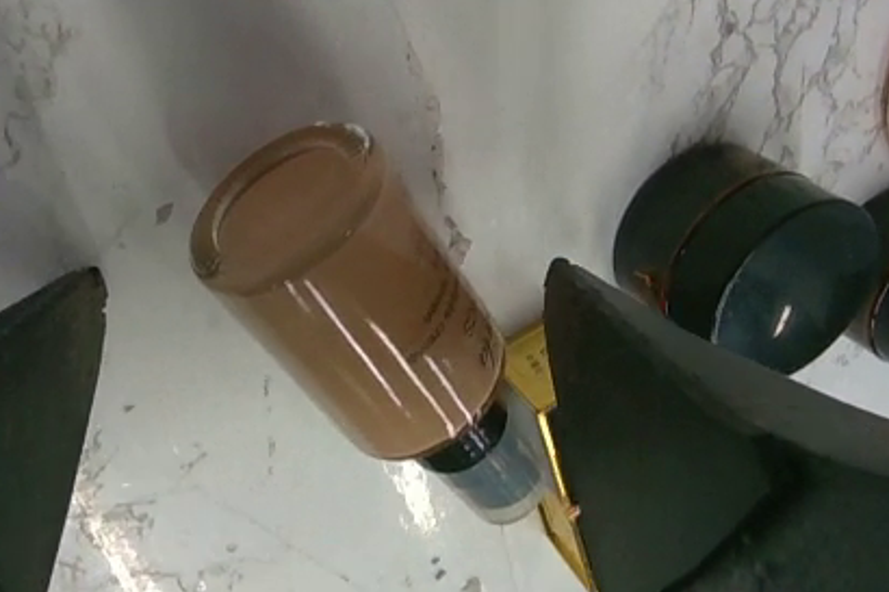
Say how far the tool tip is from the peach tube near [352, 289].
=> Approximately 0.021 meters.
